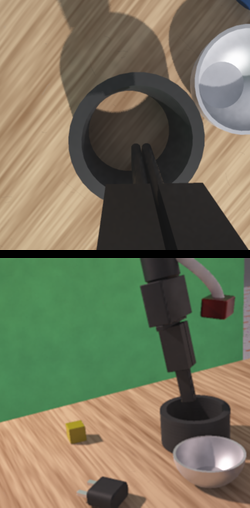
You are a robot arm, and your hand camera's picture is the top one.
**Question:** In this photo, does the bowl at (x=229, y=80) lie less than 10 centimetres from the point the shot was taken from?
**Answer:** No.

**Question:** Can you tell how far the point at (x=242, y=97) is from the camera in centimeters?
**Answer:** 17.1 centimetres.

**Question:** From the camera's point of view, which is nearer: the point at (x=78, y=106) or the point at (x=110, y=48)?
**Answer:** The point at (x=78, y=106).

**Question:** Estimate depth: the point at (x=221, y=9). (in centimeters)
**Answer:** 16.5 centimetres.

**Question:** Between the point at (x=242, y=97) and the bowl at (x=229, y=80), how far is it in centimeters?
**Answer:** 2.0 centimetres.

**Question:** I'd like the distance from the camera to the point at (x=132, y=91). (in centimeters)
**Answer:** 16.5 centimetres.

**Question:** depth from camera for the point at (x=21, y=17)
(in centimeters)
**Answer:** 14.9 centimetres.

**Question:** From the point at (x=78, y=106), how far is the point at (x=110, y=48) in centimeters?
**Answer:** 7.4 centimetres.

